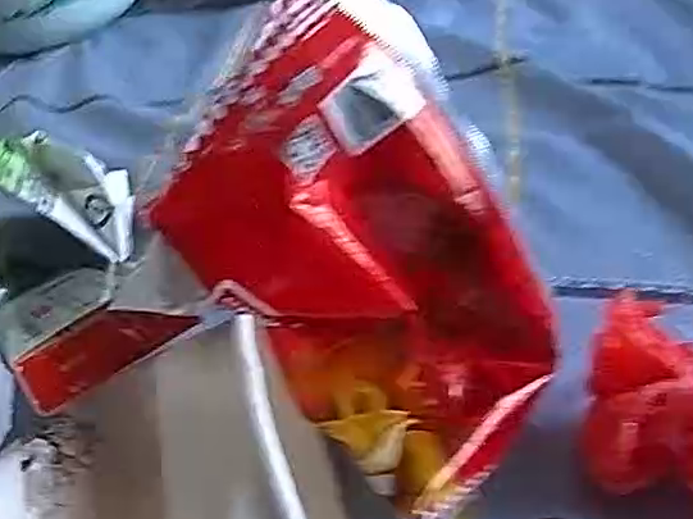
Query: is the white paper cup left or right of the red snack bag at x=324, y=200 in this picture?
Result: left
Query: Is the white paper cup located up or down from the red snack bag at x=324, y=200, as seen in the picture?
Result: down
